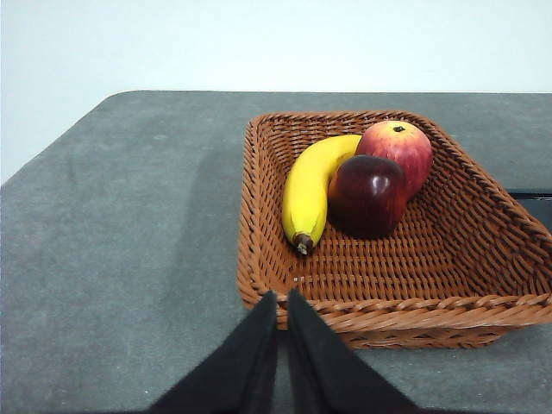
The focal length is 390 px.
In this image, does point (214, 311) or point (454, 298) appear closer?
point (454, 298)

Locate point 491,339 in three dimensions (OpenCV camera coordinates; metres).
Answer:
(0.127, 0.080, 0.240)

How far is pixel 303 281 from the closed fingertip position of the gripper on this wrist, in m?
0.163

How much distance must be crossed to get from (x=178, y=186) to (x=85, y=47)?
412mm

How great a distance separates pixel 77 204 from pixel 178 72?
0.392 metres

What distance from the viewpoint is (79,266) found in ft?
1.010

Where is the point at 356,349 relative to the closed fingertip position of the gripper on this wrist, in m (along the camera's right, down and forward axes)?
(0.045, 0.059, 0.123)

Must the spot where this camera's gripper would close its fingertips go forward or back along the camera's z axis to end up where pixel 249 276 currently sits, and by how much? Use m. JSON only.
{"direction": "forward", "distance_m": 0.088}

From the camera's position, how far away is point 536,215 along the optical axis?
1.232 feet

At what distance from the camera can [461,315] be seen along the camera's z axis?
19.3 cm

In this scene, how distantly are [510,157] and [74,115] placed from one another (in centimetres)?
70.8

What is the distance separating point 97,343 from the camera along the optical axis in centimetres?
24.7

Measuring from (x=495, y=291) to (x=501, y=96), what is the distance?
0.573 metres

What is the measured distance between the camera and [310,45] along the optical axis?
679mm

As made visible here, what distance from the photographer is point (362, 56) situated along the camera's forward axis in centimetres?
69.1

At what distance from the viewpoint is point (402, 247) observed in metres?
0.319

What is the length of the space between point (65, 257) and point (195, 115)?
345 mm

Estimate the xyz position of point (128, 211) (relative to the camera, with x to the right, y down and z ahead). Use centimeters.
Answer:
(-14.6, 0.4, 37.5)

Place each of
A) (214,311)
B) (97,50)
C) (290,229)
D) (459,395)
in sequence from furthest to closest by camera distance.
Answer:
(97,50) → (290,229) → (214,311) → (459,395)

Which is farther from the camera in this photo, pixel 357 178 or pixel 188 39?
pixel 188 39

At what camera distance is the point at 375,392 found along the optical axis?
2.77 inches

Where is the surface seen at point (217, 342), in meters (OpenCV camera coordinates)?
(-0.041, 0.086, 0.249)

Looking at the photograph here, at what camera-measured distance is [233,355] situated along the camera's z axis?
8.3 centimetres

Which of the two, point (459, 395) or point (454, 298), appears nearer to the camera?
point (454, 298)

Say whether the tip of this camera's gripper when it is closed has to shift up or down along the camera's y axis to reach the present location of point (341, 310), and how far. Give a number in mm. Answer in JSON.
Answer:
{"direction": "down", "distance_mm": 22}

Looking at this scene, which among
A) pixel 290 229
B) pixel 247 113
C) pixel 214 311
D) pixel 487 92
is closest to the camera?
pixel 214 311

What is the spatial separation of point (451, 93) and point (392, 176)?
50.8 centimetres
